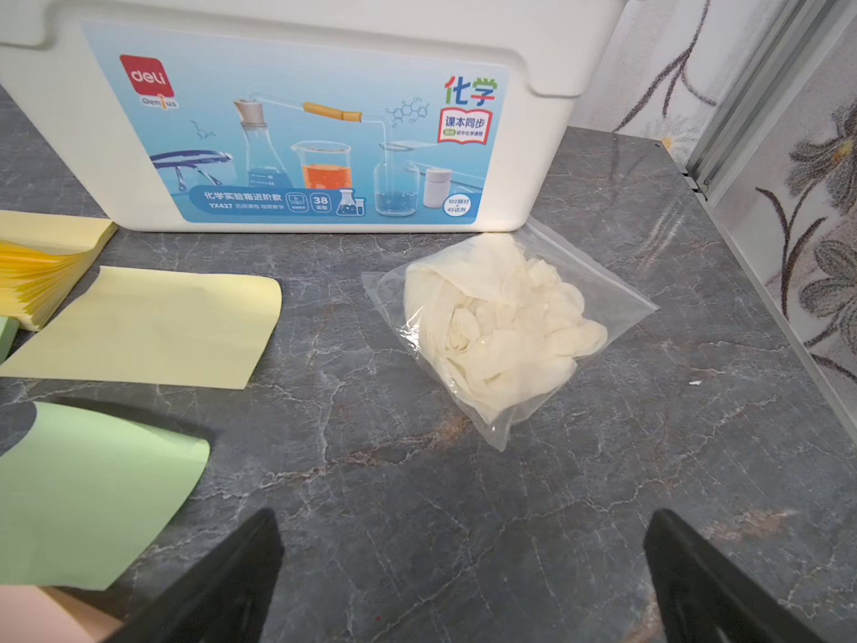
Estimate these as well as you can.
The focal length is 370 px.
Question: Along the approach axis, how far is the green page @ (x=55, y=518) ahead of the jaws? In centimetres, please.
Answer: 4

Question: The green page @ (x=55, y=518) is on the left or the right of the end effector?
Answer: left

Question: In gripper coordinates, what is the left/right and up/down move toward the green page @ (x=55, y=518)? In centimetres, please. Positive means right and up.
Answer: [-16, -4]

